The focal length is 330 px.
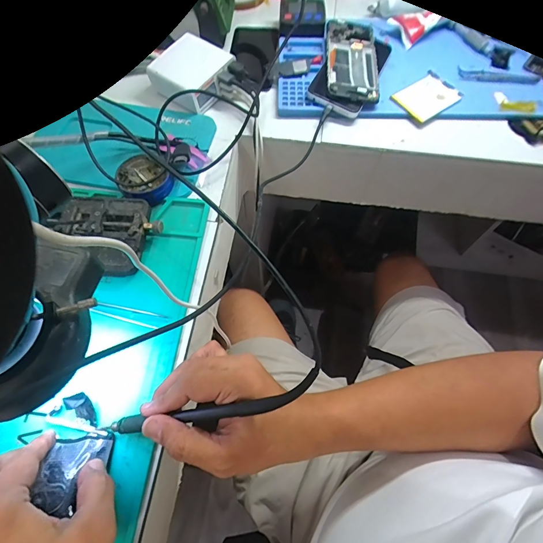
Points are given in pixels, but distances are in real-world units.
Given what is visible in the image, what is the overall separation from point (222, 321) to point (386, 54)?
0.492 m

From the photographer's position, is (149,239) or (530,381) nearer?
(530,381)

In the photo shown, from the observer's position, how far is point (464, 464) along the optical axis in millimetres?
289

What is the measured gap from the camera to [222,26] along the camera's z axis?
1.691 feet

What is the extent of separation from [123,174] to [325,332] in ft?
2.972

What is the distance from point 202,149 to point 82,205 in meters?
0.159

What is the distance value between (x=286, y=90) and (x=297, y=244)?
0.570m

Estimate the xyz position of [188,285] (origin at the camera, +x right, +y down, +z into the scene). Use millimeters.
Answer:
(-88, 14, 354)

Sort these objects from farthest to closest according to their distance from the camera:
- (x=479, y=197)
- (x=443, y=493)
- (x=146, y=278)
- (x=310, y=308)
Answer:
(x=310, y=308) → (x=479, y=197) → (x=146, y=278) → (x=443, y=493)

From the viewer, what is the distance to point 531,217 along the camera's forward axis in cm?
53.3

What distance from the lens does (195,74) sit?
45.0 cm

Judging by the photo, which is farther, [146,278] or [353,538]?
[146,278]

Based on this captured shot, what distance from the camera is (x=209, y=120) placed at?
463 mm

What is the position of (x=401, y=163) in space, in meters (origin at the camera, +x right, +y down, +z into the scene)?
(0.187, -0.155, 0.479)

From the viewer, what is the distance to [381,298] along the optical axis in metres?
0.699

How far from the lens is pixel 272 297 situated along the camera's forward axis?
3.710ft

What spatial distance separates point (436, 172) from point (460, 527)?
42.9 cm

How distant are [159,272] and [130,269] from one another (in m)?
0.029

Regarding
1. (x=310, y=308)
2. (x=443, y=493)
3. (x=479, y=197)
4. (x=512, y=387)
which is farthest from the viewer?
(x=310, y=308)

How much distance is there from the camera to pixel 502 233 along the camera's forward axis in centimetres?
106.7

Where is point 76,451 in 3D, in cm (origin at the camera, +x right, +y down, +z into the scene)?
(-15.9, 14.6, 27.1)

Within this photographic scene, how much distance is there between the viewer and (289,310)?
3.712 ft

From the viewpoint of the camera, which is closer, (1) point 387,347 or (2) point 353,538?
(2) point 353,538
